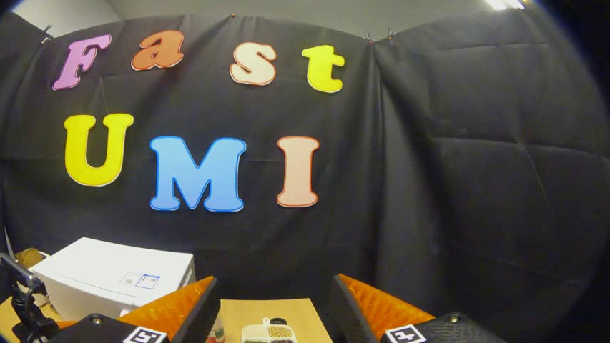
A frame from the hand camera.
Does this frame include the dish?
Answer:
Yes.
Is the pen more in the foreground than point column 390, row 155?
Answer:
This image doesn't seem to have a pen in it.
